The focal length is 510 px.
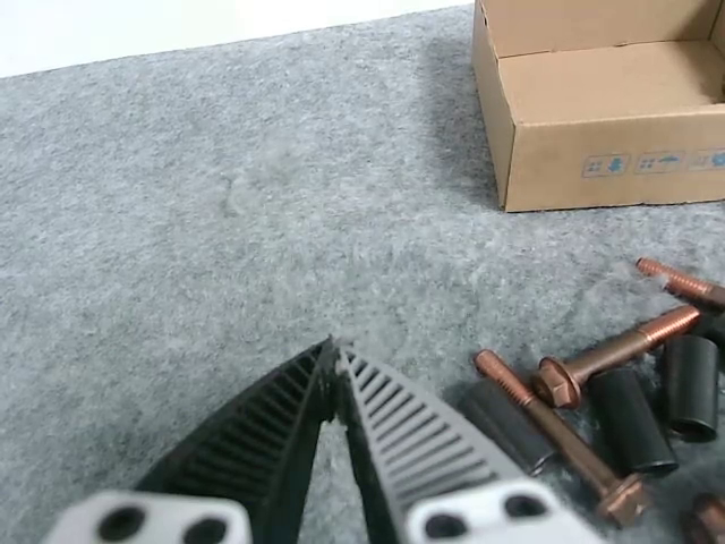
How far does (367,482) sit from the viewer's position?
0.09 meters

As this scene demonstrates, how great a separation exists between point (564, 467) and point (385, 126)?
21.9 centimetres

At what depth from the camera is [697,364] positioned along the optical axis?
0.595 feet

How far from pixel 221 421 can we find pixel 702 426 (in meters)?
0.16

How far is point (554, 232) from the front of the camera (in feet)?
0.80

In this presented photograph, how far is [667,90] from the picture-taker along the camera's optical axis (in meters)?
0.30

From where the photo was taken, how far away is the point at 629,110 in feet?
0.95

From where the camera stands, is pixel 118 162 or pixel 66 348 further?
pixel 118 162

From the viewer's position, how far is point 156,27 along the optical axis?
1.341 feet

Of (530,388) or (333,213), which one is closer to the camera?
(530,388)

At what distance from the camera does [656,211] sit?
24.5 cm

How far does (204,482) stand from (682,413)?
0.16m

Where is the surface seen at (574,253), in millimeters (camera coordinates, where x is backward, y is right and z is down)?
(-233, 97, -9)

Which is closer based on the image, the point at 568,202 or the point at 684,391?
the point at 684,391

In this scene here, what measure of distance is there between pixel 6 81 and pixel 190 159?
24.4cm

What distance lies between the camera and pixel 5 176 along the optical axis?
1.117 ft

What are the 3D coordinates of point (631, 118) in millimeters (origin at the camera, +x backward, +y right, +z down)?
(-210, 110, -63)

